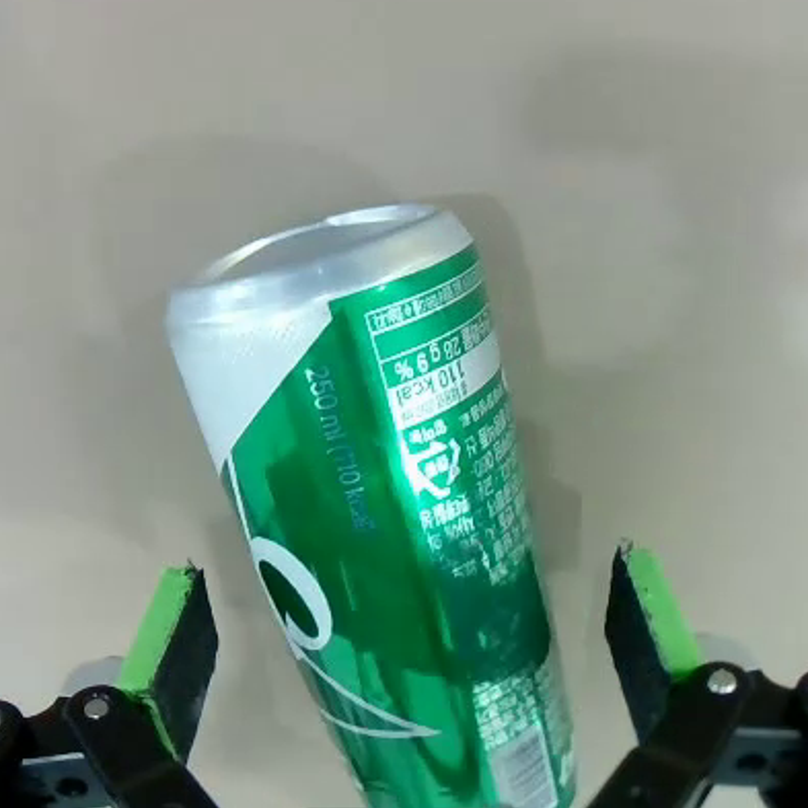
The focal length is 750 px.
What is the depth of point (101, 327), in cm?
15.6
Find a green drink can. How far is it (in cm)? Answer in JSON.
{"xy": [336, 346], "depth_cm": 10.2}
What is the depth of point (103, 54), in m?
0.137
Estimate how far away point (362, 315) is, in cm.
10.2
